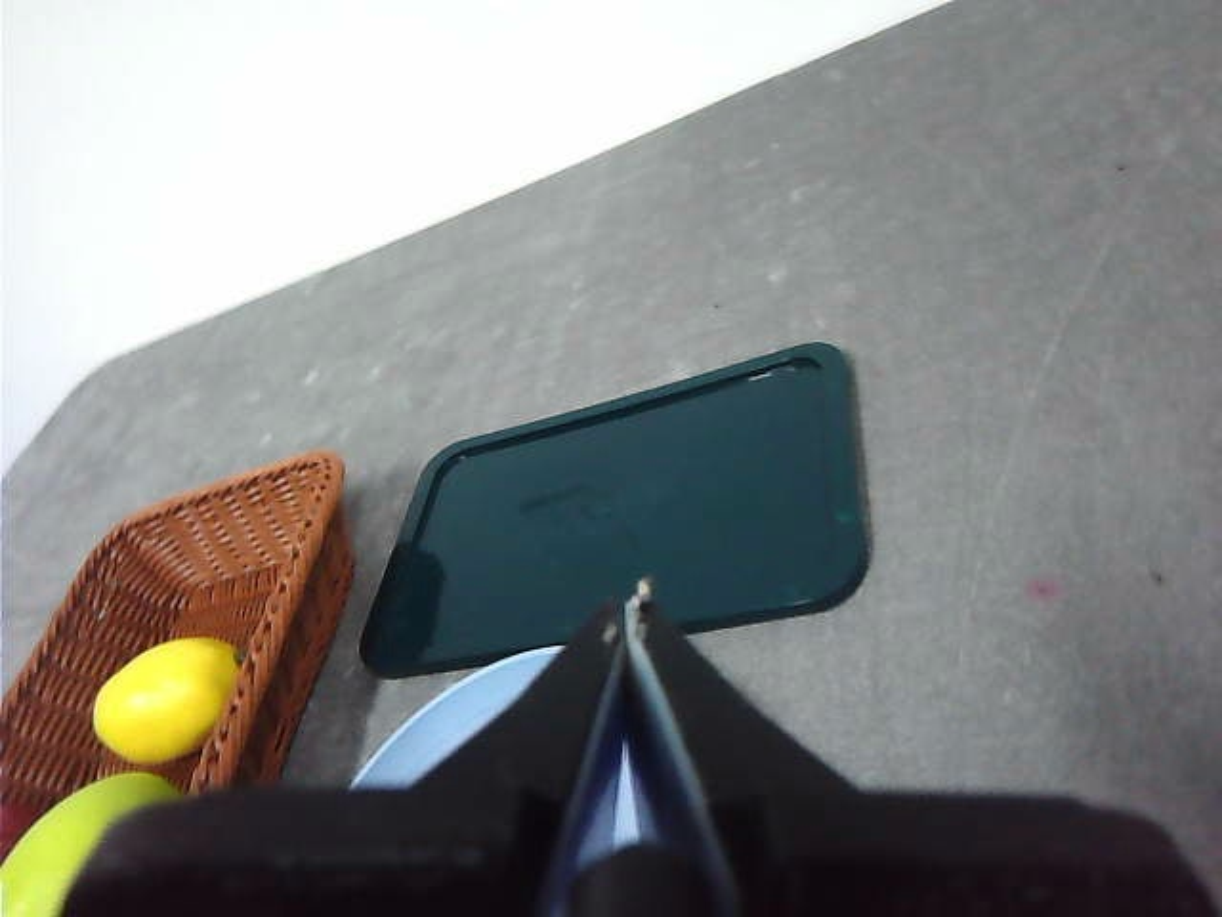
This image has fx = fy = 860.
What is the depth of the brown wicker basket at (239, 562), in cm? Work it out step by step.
True size ≈ 17.8 cm
Edges: (32, 653), (340, 610)
Apparent size = √((340 − 32)² + (653 − 610)²) = 311 px
Distance = focal length × true size / apparent size = 860 × 17.8 / 311 = 49.2 cm
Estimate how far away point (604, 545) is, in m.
0.424
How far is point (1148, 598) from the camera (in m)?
0.296
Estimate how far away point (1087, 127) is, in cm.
47.6
